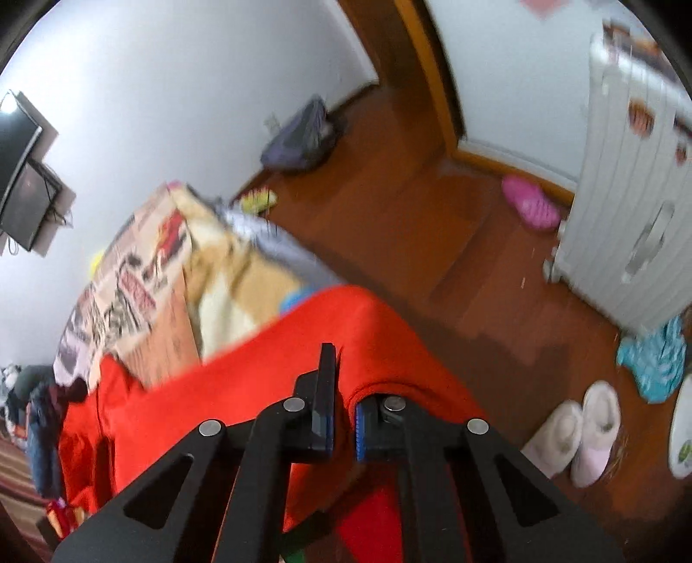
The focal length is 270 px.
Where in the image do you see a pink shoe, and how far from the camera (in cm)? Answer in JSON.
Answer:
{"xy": [530, 205], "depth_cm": 62.8}

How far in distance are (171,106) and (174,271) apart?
1141mm

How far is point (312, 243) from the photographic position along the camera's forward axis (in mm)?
1038

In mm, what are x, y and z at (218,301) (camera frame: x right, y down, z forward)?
(-124, 15, 258)

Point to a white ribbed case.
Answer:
(626, 216)

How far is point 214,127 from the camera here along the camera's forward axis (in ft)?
3.732

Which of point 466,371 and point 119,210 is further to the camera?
point 119,210

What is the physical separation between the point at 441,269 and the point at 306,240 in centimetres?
54.8

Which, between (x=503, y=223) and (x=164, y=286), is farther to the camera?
(x=503, y=223)

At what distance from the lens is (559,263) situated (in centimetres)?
49.4

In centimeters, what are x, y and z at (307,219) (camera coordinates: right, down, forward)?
(-13.1, -29.0, 111.8)

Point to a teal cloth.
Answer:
(657,359)

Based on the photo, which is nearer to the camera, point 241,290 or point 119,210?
point 241,290

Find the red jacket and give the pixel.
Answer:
(242, 389)

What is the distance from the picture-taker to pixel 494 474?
1.77 inches

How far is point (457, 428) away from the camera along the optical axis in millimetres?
66

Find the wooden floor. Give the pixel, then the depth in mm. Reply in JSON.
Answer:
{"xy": [411, 216], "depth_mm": 882}

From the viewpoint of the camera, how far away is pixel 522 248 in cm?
64.6

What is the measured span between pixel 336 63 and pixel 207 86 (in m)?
0.854

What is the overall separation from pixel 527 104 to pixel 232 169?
1.440 m

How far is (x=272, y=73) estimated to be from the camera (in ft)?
3.704

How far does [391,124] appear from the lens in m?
1.216
